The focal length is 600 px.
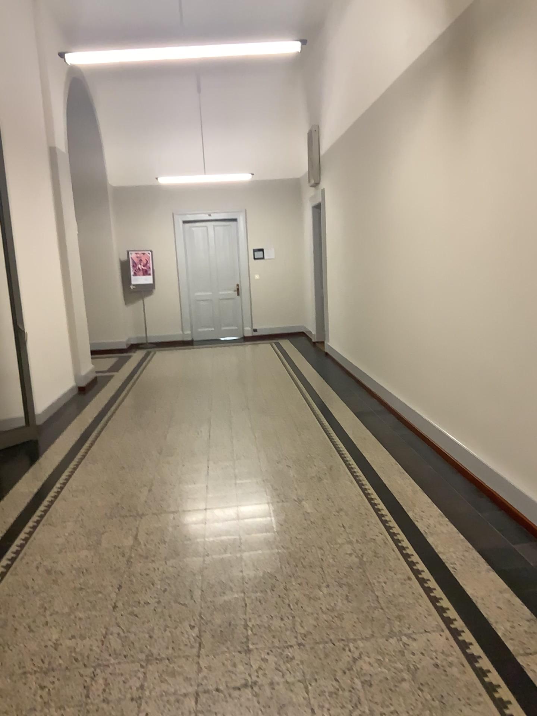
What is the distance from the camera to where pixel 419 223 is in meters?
4.74

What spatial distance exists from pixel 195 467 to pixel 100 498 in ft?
2.50

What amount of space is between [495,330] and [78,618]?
2.74 metres

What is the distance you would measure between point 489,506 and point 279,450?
1.74m

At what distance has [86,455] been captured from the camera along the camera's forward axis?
477 cm

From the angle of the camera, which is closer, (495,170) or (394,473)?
(495,170)

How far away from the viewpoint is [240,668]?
7.48 feet

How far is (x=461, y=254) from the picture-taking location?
3945mm

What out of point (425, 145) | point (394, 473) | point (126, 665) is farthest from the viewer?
point (425, 145)

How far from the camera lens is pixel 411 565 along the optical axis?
296cm

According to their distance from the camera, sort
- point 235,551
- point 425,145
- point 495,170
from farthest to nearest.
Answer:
point 425,145 > point 495,170 > point 235,551

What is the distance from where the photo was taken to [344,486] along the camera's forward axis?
157 inches

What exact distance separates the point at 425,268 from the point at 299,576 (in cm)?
272

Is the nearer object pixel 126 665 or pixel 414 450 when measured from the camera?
pixel 126 665

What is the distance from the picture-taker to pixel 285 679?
2209mm

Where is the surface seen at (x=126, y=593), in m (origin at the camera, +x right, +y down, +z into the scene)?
(-0.67, 1.16, 2.83)

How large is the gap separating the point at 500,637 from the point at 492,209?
90.2 inches

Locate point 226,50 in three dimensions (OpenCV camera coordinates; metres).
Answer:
(-0.27, -1.95, 3.88)

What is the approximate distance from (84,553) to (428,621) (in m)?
1.83

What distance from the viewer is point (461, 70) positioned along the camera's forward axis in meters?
3.79

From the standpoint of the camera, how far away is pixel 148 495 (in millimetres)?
3986

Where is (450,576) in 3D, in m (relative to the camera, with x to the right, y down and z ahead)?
(0.87, 1.07, 2.82)
